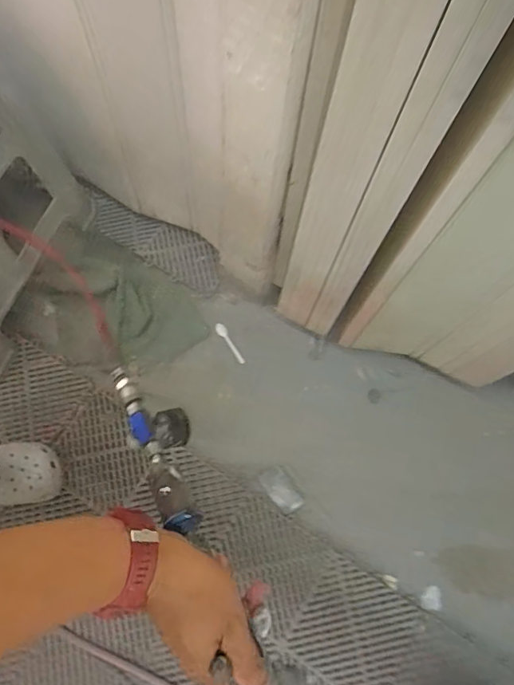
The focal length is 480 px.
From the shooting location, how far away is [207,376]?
109.1cm

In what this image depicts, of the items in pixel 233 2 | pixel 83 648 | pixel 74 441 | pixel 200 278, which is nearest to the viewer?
pixel 233 2

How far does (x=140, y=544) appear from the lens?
0.35 metres

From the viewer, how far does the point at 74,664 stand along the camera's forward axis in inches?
34.17

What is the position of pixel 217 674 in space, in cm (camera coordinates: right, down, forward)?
(-2.9, 24.3, 35.2)

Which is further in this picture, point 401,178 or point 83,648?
point 83,648

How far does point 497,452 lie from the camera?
3.437 ft

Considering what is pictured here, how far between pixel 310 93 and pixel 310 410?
67.2cm

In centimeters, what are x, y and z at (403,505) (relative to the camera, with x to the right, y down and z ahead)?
(29.4, 33.0, 99.3)

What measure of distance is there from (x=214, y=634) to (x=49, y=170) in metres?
0.90

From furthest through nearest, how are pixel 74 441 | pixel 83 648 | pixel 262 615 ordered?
pixel 74 441 > pixel 83 648 > pixel 262 615

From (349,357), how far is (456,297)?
0.36 meters

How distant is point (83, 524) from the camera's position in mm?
349

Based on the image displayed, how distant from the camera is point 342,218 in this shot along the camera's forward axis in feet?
2.32

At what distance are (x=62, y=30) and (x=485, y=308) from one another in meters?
0.76

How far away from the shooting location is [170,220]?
3.537 ft

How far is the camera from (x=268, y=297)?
1.11 meters

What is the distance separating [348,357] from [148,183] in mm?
571

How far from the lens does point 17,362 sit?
104.0 cm

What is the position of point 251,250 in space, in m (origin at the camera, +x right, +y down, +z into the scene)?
(-0.013, -0.174, 0.917)

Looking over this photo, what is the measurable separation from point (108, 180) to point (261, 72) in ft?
1.97

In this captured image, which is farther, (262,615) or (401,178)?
(401,178)

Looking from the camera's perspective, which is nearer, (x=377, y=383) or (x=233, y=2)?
(x=233, y=2)
